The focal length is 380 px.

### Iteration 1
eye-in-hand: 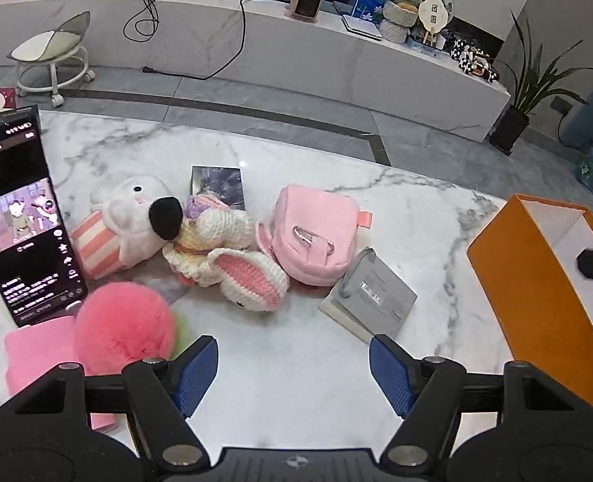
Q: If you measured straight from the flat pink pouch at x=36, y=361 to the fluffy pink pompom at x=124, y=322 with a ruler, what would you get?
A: ~0.092 meters

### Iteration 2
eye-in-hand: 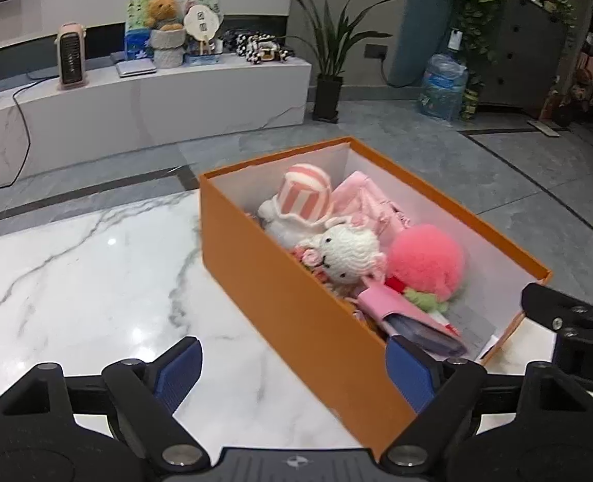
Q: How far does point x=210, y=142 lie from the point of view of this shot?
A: ~1.544 meters
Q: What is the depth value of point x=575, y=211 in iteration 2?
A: ~1.593 meters
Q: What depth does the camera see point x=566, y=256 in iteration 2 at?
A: ~1.262 meters
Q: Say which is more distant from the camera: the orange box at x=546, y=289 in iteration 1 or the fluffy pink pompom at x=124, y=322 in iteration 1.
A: The orange box
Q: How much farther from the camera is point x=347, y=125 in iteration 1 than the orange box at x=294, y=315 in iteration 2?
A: 1.122 meters
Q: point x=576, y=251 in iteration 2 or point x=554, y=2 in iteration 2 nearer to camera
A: Point x=576, y=251 in iteration 2
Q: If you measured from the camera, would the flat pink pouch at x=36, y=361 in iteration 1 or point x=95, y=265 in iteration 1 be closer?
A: The flat pink pouch at x=36, y=361 in iteration 1
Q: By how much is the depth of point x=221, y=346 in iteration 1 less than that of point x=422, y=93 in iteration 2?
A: 1.811 meters
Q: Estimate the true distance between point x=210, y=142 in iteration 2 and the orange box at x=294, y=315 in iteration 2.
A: ~1.374 meters
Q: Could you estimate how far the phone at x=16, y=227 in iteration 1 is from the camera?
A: ~0.238 meters
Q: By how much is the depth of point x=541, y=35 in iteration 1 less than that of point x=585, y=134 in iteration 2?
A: 1.532 meters
